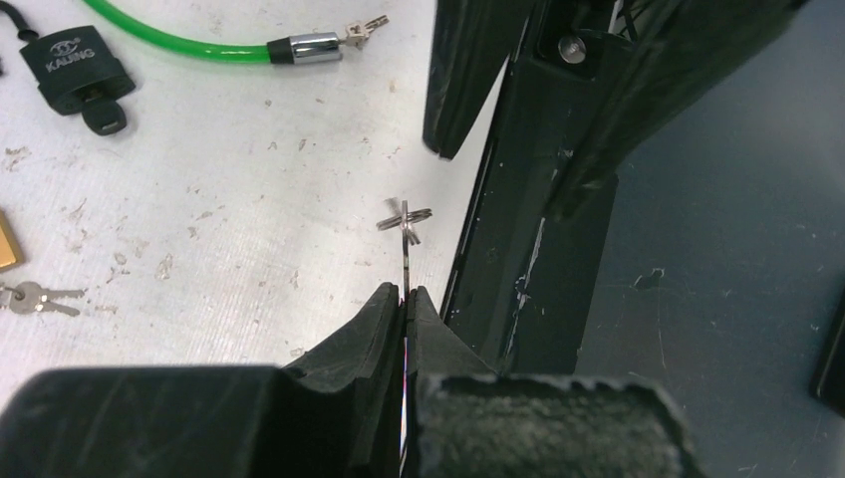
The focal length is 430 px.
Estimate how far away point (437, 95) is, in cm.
10.7
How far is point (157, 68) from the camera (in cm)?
34.6
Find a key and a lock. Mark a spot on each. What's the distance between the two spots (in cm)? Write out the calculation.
Key: pixel (33, 298), depth ≈ 31.3 cm
Lock: pixel (83, 79), depth ≈ 30.7 cm
Gap across the image ≈ 16.4 cm
Depth gap = 31.3 - 30.7 = 0.6 cm
Total distance = √(gap across the image² + depth gap²) = √(16.4² + 0.6²) = 16.4 cm
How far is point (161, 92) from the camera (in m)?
0.345
